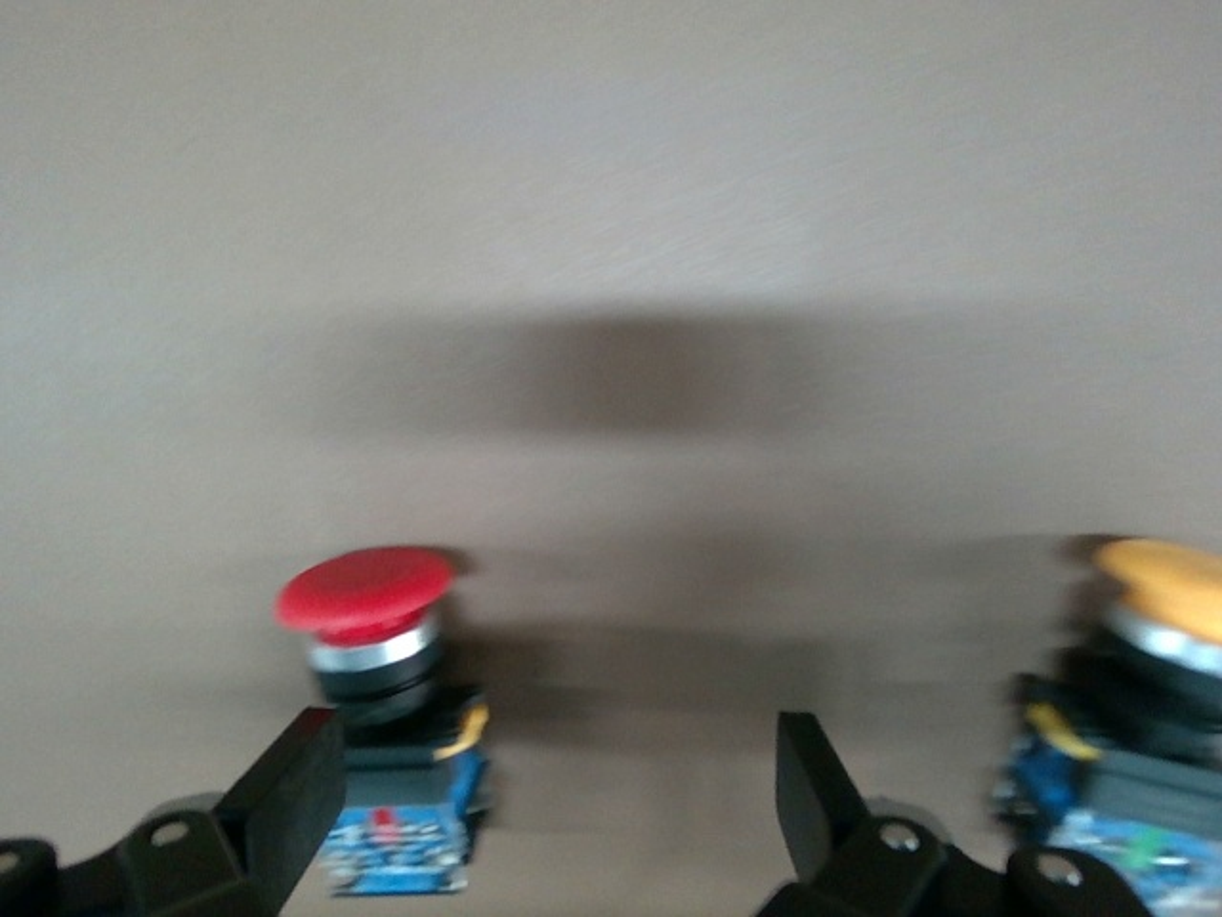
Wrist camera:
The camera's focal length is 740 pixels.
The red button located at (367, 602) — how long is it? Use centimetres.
~4.0 cm
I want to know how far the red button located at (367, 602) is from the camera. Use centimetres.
~16.3 cm
